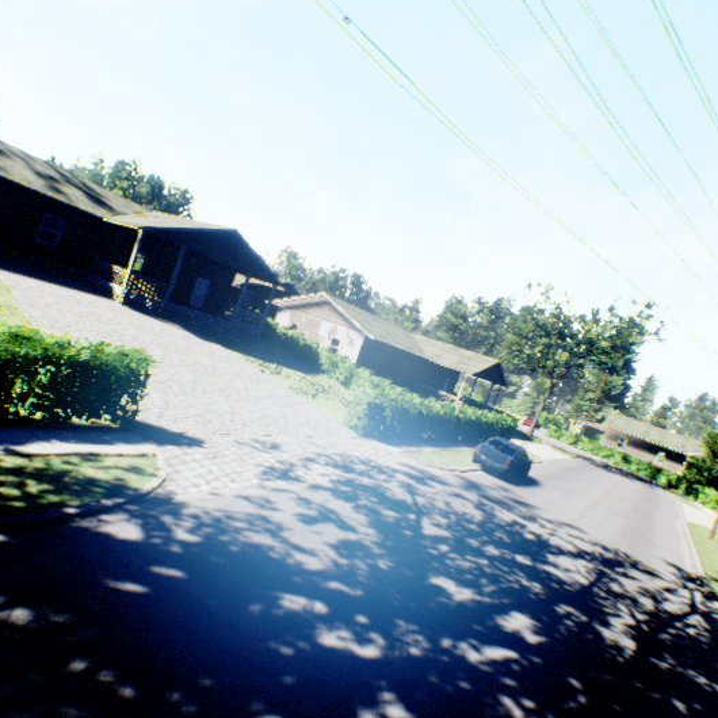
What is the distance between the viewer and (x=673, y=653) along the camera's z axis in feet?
28.5

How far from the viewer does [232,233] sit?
28.0 m

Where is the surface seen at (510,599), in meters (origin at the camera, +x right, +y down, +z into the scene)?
(3.05, 4.89, 8.56)

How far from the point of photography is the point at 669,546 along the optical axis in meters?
18.7

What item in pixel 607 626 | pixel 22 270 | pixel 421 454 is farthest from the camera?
pixel 22 270

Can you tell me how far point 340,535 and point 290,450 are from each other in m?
4.80

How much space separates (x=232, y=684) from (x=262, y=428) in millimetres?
10216

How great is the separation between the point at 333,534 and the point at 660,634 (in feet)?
25.1

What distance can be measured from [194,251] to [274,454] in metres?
18.6

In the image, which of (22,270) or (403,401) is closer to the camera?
(403,401)

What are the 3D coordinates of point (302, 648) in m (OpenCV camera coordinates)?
(-0.71, 3.66, 5.32)

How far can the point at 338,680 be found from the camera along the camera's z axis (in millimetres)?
4995

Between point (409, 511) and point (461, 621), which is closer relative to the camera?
point (461, 621)

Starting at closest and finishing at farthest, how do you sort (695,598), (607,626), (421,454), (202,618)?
(202,618), (607,626), (695,598), (421,454)

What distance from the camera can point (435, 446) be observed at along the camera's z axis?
22329 millimetres

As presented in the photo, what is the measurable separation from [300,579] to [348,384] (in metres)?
24.2

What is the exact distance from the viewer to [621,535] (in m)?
17.5

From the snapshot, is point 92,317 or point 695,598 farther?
point 92,317

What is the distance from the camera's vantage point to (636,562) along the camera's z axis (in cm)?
1436

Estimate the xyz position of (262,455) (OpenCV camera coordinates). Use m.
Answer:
(-2.63, 2.68, 11.70)

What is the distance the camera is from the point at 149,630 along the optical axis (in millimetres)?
4803

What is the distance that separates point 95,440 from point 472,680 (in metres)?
8.19

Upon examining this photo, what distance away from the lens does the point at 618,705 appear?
6.36 metres
